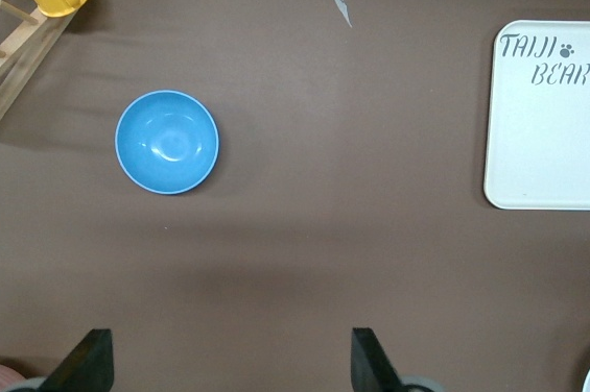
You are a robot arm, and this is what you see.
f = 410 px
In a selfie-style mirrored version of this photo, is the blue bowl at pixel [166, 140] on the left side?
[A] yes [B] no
[B] no

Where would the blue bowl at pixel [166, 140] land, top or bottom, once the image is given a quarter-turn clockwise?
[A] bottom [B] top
[B] top

